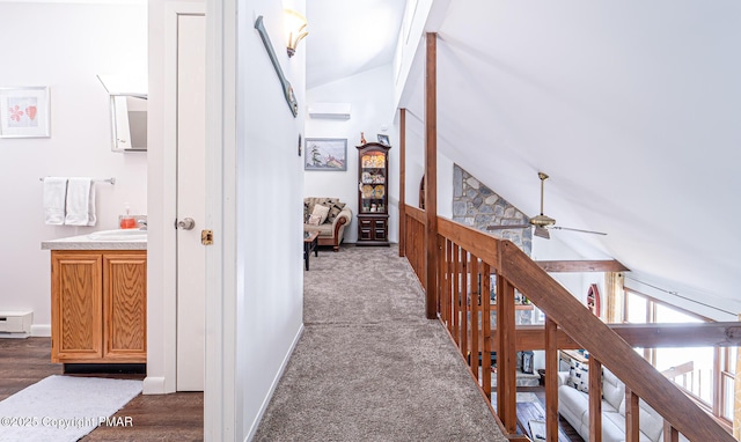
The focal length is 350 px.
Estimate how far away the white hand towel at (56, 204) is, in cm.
282.0
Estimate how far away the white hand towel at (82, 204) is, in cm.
279.5
